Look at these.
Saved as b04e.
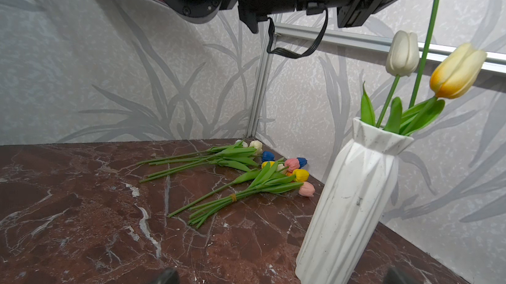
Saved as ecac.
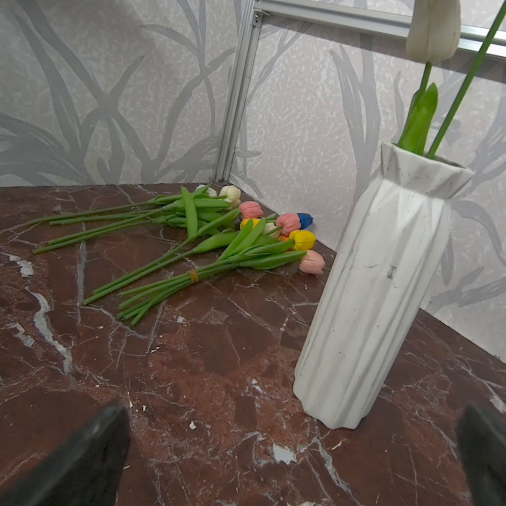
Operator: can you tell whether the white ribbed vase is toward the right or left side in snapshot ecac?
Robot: right
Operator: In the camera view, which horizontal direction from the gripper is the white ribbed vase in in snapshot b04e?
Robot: right
